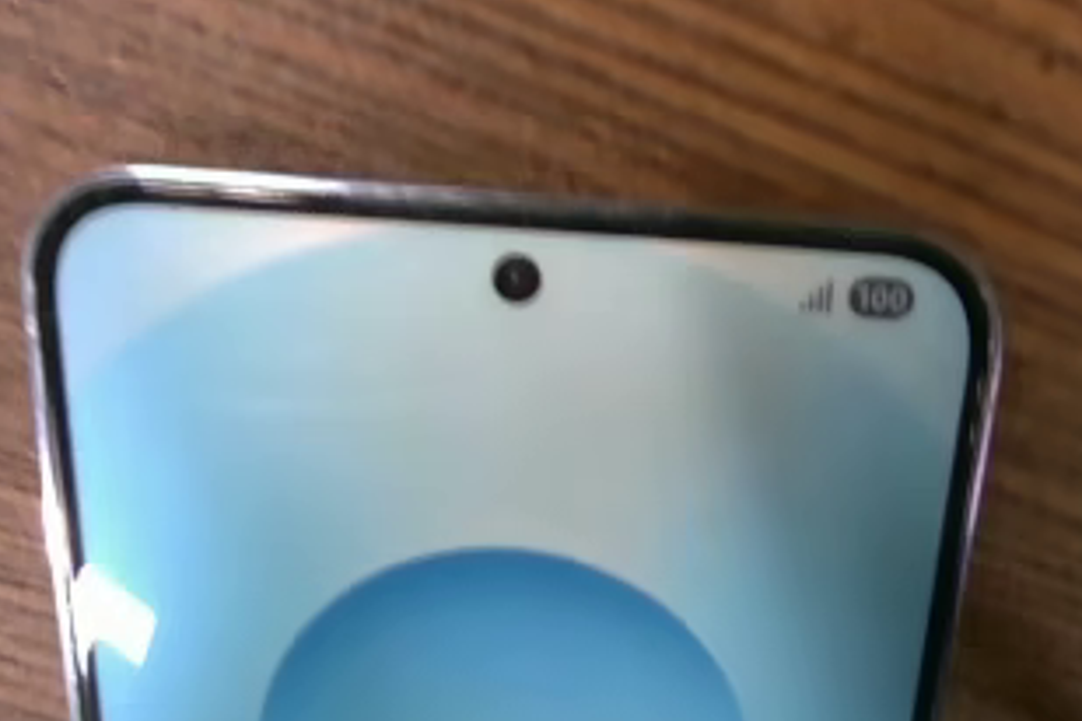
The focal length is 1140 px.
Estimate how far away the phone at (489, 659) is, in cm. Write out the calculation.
Physical span ≈ 7.3 cm
Endpoints: (68, 659), (943, 659)
Apparent span = 943 - 68 = 875 px
Depth = focal length · physical span / apparent span = 1140 · 7.3 / 875 = 9.5 cm
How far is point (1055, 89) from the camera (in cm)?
8.6
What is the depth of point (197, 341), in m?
0.09
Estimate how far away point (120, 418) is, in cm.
8.7
